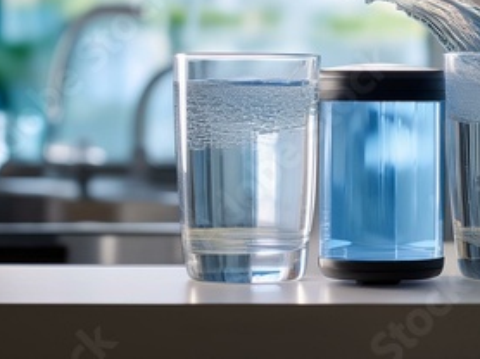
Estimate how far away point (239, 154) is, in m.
1.488
